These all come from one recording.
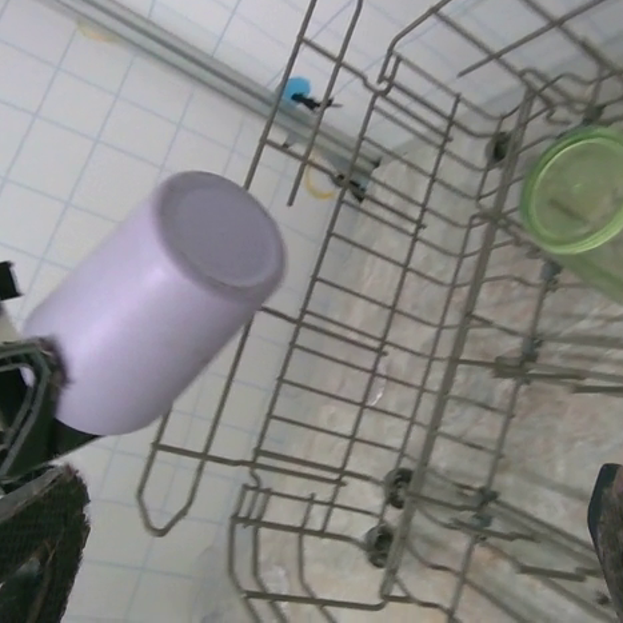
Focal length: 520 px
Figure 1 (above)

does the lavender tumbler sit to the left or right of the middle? left
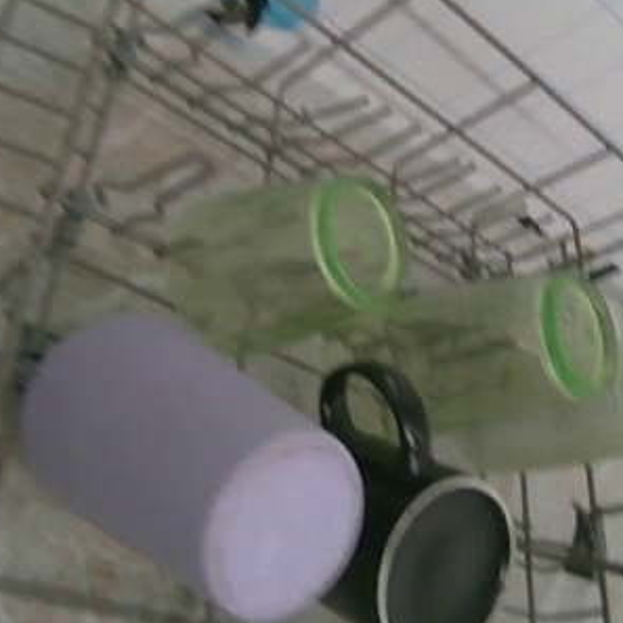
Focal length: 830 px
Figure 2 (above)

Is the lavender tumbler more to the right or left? left
